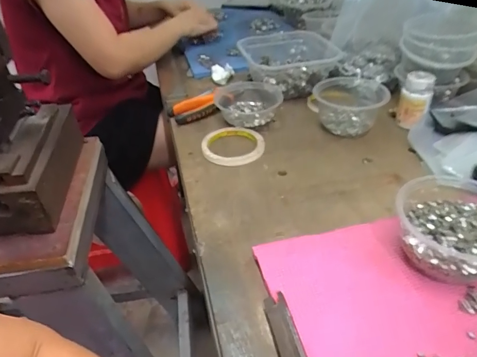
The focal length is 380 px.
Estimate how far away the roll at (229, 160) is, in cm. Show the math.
Opposite edges: (201, 147), (265, 147)
Physical span ≈ 10.0 cm
Span in pixels = 265 − 201 = 64 px
Depth = focal length × physical span ÷ span in pixels = 380 × 10.0 ÷ 64 = 59.4 cm
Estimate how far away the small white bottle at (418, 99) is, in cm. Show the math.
Opposite edges: (420, 70), (409, 129)
Physical span ≈ 9.6 cm
Span in pixels = √((420 − 409)² + (129 − 70)²) = 60 px
Depth = focal length × physical span ÷ span in pixels = 380 × 9.6 ÷ 60 = 60.8 cm
